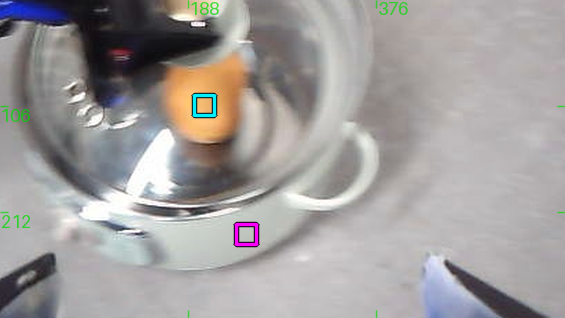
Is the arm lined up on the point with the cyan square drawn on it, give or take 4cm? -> no
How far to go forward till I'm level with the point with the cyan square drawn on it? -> roughly 33.4cm
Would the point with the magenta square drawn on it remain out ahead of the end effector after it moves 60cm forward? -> no
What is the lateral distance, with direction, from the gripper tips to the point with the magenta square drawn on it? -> right: 0.3cm
